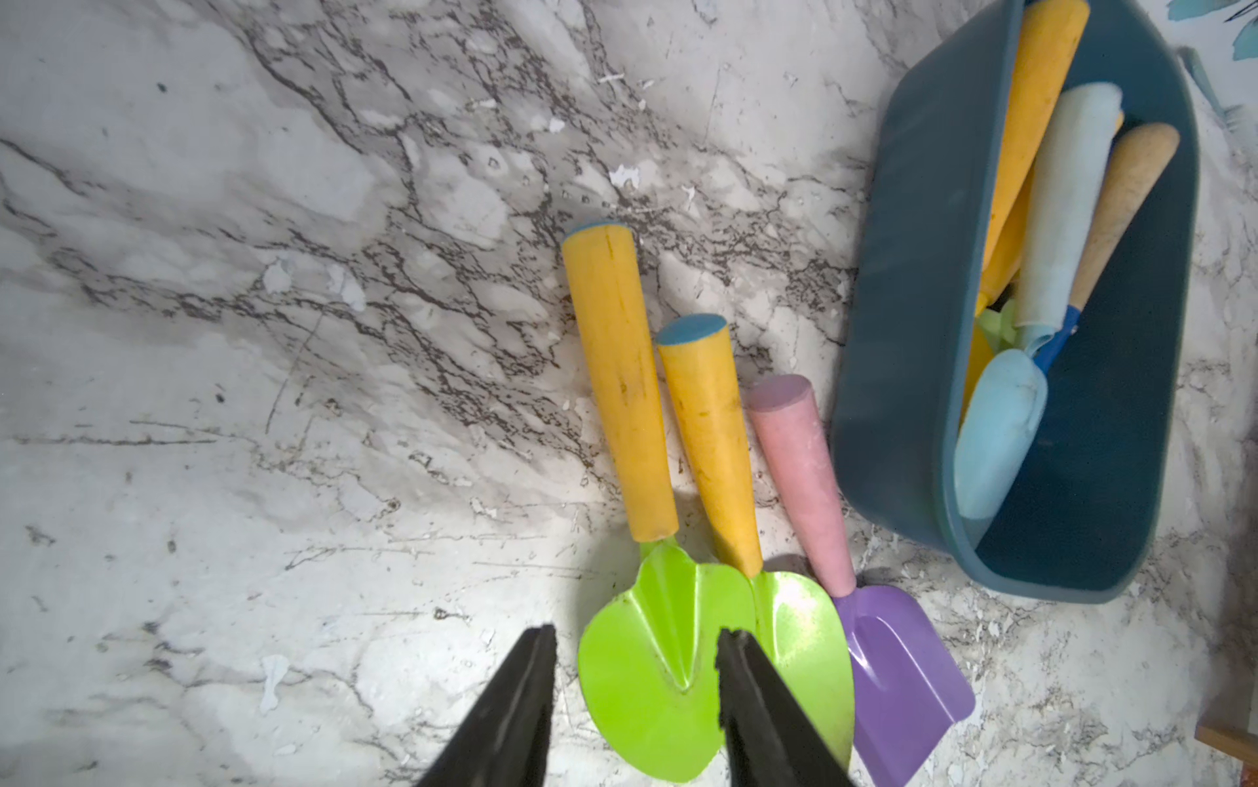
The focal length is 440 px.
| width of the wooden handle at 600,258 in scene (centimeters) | 2 |
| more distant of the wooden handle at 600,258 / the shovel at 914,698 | shovel |
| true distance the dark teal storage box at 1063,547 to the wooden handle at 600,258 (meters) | 0.27 |
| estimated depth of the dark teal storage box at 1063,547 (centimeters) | 22 |
